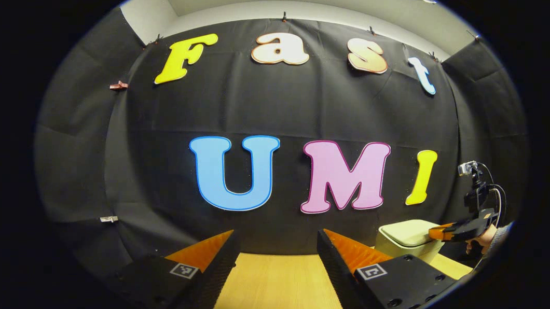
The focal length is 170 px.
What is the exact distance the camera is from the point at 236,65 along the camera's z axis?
1.738 feet

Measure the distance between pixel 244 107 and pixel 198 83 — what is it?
0.227m

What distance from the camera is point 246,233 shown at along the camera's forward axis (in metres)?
0.590

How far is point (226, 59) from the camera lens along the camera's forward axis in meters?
0.528

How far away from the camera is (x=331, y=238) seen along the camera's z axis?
117mm

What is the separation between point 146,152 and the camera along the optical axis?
0.549 metres

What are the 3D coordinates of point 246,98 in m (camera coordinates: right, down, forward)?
(-0.098, -0.219, 0.538)

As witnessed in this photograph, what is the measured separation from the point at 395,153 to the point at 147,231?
3.943 ft

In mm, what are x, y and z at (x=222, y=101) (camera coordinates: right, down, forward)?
(-186, -211, 538)

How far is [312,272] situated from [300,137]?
2.008 ft

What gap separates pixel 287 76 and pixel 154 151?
0.614 meters

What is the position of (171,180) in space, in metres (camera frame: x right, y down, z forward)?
(-0.409, 0.116, 0.557)

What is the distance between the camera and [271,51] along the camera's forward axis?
1.736 feet

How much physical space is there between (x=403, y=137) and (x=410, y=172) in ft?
0.580

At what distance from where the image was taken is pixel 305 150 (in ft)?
1.785

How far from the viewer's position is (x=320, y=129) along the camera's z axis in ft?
1.782

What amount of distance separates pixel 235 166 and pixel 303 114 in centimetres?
30.5

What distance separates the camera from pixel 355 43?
525 mm
